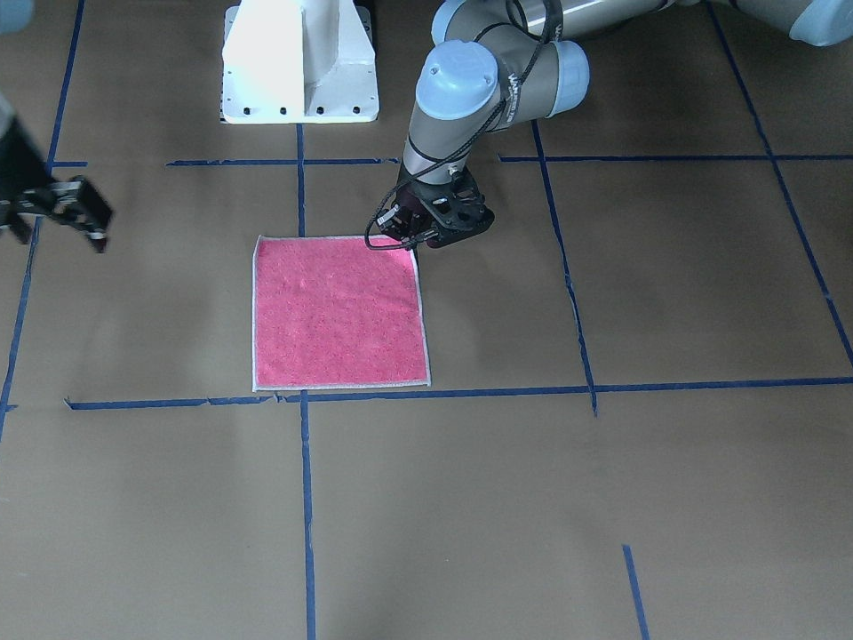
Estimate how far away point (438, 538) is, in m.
0.767
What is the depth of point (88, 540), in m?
0.752
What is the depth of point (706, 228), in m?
0.975
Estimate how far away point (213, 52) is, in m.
1.082
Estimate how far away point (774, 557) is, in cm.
77.7
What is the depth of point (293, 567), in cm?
74.7
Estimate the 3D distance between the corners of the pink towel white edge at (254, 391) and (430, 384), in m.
0.242
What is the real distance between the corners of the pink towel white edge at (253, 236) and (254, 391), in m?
0.241
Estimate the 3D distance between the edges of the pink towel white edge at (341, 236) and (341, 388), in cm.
23.5
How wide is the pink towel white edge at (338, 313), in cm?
25.0
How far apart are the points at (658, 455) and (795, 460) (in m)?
0.189
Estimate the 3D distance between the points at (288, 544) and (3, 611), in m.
0.338
